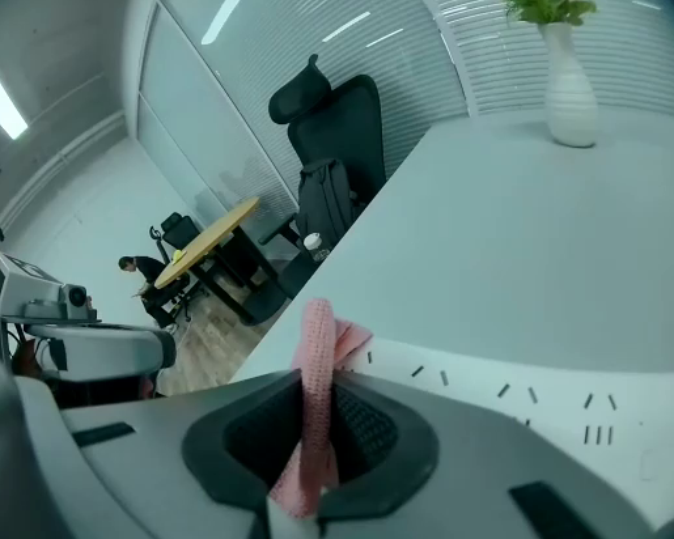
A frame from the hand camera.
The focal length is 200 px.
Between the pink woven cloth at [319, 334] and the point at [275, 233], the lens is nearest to the pink woven cloth at [319, 334].
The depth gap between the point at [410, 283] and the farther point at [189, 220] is 234 cm.
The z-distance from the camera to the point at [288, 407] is 8 cm.
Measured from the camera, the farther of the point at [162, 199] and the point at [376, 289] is the point at [162, 199].
